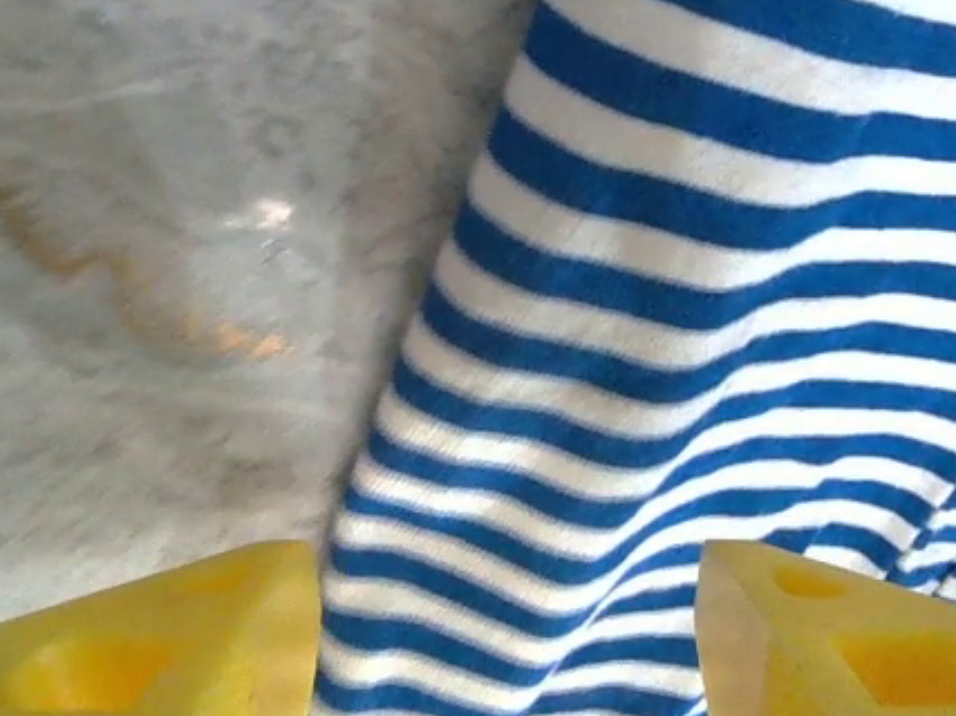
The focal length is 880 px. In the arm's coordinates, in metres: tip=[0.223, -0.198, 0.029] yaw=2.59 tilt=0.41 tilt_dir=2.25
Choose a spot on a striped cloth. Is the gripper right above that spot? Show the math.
Striped cloth: pixel (820, 269)
Where the gripper would land: (475, 522)
Offset right in the picture ~ 0.046 m
Offset up in the picture ~ 0.021 m
Picture right, in the arm's axes = (cos(yaw), sin(yaw)) = (cos(2.59), sin(2.59)) = (-0.852, 0.524)
Picture up, in the arm's axes = (-sin(yaw), cos(yaw)) = (-0.524, -0.852)
Move = offset right * picture right + offset up * picture up = 0.046 * (-0.852, 0.524) + 0.021 * (-0.524, -0.852) = (-0.050, 0.006) m
New position = tip + move = (0.223, -0.198) + (-0.050, 0.006) = (0.173, -0.192) m
Length of the move = sqrt((-0.050)**2 + 0.006**2) = 0.050 m
Lined up (within 0.02 m)? 0.050 >= 0.02, so no
